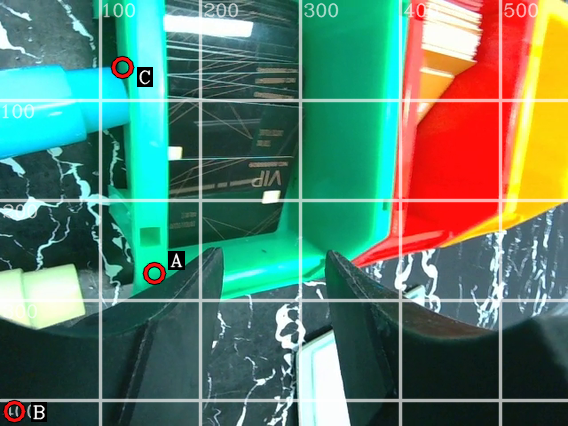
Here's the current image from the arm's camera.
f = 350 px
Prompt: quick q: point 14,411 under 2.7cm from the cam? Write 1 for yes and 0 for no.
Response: 0

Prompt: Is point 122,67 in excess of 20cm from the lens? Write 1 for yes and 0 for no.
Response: 0

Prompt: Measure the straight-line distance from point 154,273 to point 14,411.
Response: 8.3cm

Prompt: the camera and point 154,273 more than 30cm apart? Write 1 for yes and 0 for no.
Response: 0

